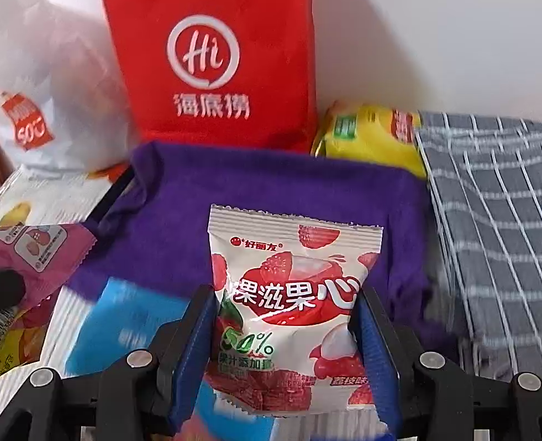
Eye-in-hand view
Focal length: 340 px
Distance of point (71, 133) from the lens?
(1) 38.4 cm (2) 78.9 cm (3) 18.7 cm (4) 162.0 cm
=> (1)
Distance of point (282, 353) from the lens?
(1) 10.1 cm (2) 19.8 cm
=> (1)
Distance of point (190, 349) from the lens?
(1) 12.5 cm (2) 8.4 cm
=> (2)
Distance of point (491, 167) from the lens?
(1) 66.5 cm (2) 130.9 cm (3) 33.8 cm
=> (3)
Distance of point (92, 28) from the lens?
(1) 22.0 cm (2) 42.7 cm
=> (2)
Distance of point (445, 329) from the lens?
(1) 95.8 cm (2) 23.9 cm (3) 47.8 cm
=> (2)
